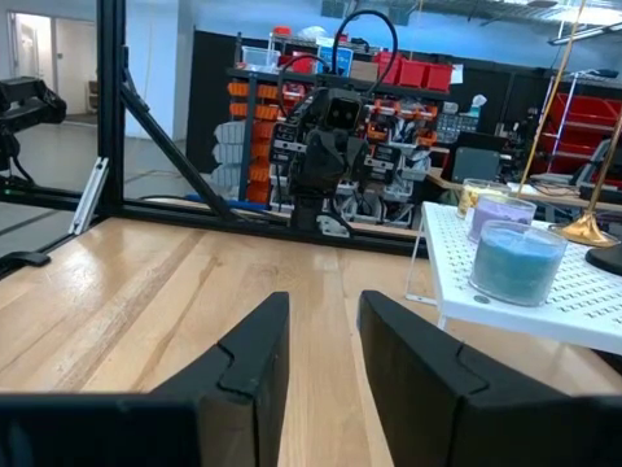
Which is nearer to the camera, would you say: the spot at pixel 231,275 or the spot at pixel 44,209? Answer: spot at pixel 231,275
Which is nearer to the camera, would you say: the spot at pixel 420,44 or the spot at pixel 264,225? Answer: spot at pixel 264,225
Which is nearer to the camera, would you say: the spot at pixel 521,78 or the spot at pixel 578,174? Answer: spot at pixel 578,174
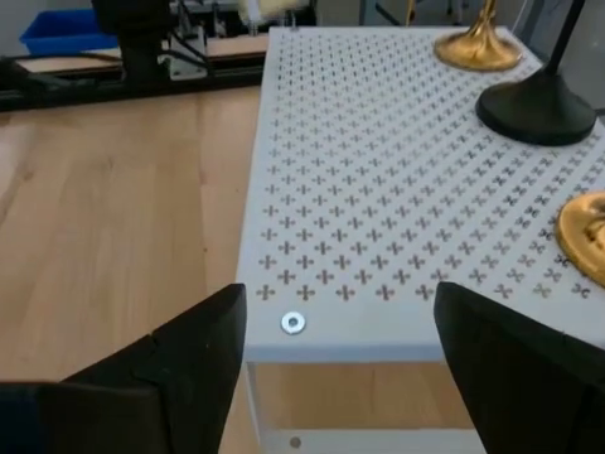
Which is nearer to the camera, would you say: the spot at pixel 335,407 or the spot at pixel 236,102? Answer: spot at pixel 335,407
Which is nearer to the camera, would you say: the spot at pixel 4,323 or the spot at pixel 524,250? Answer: spot at pixel 524,250
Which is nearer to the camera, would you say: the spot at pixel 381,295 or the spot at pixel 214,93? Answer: spot at pixel 381,295
